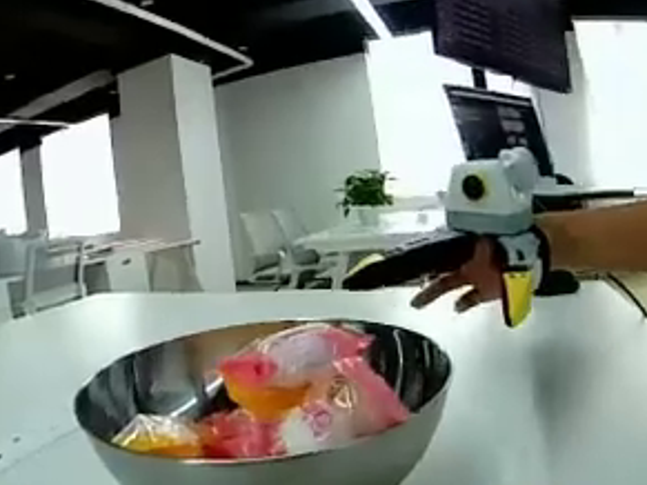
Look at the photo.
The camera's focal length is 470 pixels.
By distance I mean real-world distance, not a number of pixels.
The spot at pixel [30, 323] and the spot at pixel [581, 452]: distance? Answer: 99.4 cm
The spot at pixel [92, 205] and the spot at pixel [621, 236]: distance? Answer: 536.0 cm
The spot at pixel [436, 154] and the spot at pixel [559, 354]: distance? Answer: 443.3 cm
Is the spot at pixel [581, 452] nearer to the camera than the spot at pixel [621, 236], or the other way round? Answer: the spot at pixel [581, 452]
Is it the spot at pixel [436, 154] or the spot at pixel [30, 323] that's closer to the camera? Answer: the spot at pixel [30, 323]
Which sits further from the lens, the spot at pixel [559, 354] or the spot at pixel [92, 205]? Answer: the spot at pixel [92, 205]
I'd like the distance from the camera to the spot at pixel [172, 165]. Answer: 416.7 cm
